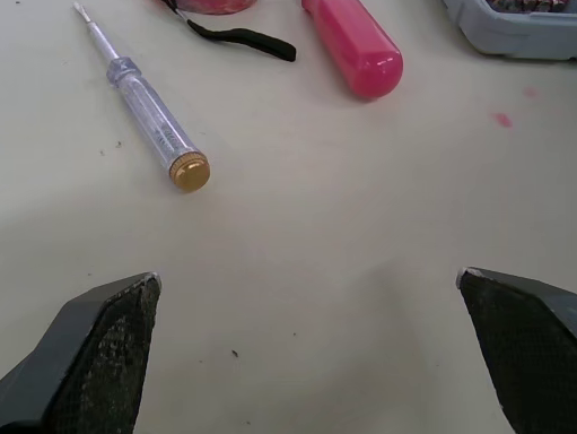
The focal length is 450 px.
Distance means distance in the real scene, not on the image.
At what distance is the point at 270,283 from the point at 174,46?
117 mm

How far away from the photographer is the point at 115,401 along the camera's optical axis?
0.07 m

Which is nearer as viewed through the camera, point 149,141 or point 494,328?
point 494,328

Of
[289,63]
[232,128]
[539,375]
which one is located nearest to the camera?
[539,375]

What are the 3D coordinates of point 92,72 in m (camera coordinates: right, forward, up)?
(-0.074, 0.168, 0.055)

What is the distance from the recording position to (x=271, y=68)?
0.18 meters

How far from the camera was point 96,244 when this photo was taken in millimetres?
122

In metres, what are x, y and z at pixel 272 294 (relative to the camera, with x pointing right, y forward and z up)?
(-0.004, 0.120, -0.021)

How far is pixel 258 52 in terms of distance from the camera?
19.2cm

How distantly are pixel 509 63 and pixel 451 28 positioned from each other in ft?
0.11

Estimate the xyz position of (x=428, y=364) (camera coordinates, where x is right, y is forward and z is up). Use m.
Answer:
(0.035, 0.111, -0.037)

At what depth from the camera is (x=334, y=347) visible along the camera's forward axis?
0.369 ft

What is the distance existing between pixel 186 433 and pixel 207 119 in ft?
0.35

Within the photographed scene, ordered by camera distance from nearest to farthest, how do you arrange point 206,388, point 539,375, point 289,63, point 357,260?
point 539,375 < point 206,388 < point 357,260 < point 289,63

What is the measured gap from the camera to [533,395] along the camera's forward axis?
0.08m

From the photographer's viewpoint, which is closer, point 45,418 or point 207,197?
point 45,418

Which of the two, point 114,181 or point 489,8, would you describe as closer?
point 114,181

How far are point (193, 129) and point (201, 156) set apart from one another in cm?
2.5

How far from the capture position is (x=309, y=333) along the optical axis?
0.373ft

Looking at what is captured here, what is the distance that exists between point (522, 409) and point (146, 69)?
0.17m

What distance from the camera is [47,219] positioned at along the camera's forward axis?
4.92 inches

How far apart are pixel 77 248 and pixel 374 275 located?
83mm

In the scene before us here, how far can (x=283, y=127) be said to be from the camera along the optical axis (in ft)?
0.54
